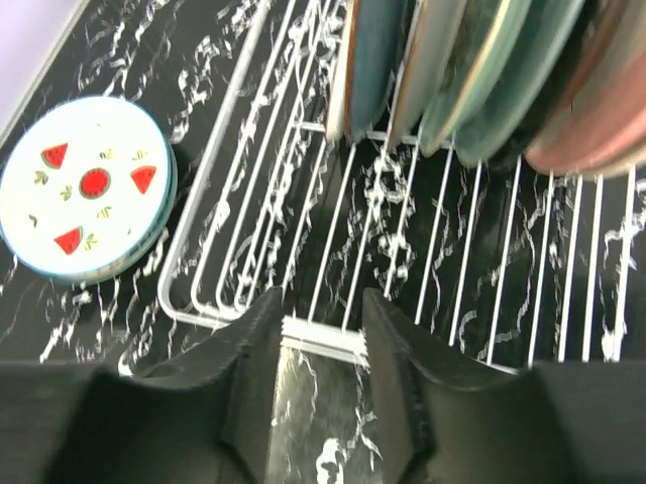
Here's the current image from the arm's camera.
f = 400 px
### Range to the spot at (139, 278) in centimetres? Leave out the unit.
41.6

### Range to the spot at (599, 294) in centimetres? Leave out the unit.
32.6

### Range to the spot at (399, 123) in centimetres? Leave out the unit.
27.0

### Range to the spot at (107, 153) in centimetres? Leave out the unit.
44.2

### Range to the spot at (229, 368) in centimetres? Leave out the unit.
7.7

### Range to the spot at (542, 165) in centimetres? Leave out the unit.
30.8

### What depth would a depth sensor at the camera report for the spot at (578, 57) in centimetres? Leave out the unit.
19.9

